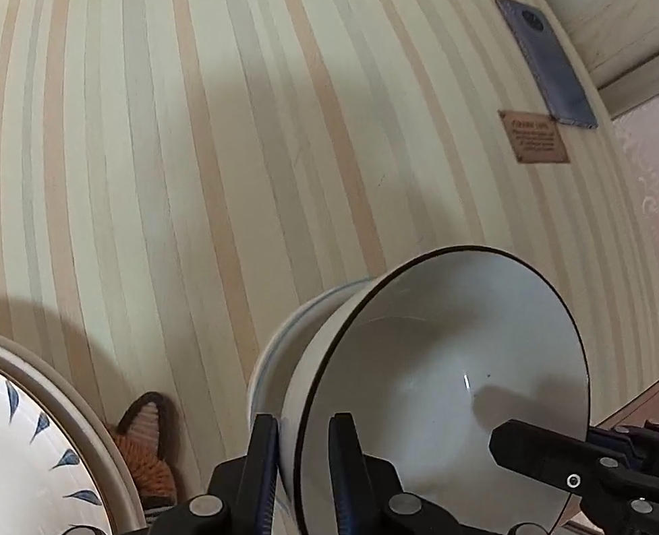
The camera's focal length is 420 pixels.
farther-by the spot at pixel (x=13, y=338) vs the spot at pixel (x=11, y=516) (cm): 4.7
3D dist the spot at pixel (x=361, y=5) to the spot at pixel (x=13, y=338) (cm): 36.8
depth to the spot at pixel (x=110, y=232) (cm): 22.1
depth reading for the spot at pixel (x=46, y=51) (cm): 22.9
the spot at pixel (x=361, y=5) camera distance (cm): 31.2
farther item, the spot at pixel (x=401, y=173) vs the spot at pixel (x=137, y=311): spot at pixel (x=401, y=173)
point-to-point distance the spot at pixel (x=137, y=311)–the spot at pixel (x=110, y=232) (cm): 5.1
true distance the spot at pixel (x=46, y=51) to the spot at pixel (x=11, y=516) (cm): 32.0
